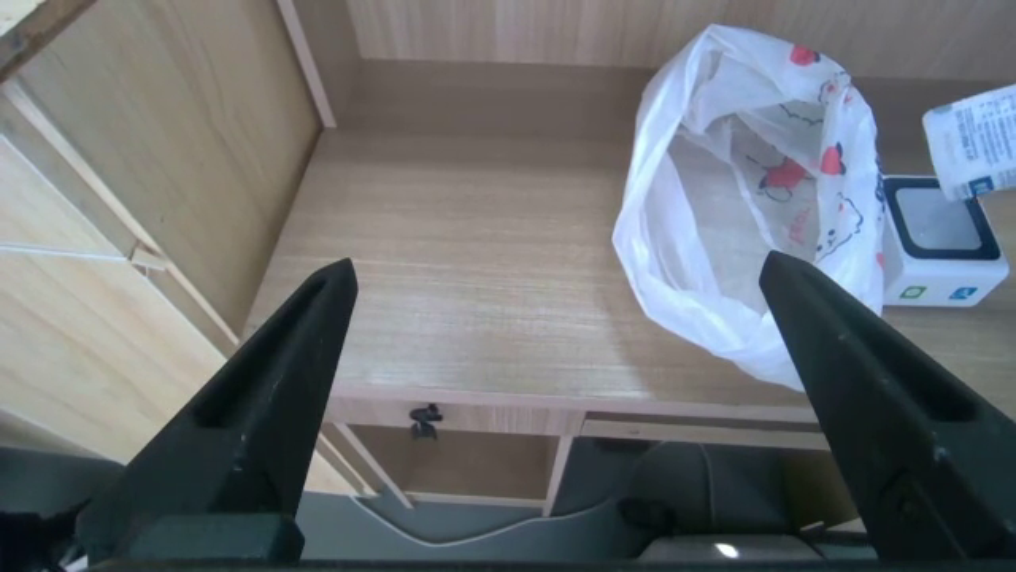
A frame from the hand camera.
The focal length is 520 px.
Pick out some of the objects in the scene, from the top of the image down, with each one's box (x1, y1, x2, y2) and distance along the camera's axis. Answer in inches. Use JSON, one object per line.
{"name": "white plastic bag", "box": [613, 25, 884, 391], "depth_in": 22.9}
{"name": "white box", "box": [884, 176, 1008, 307], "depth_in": 18.0}

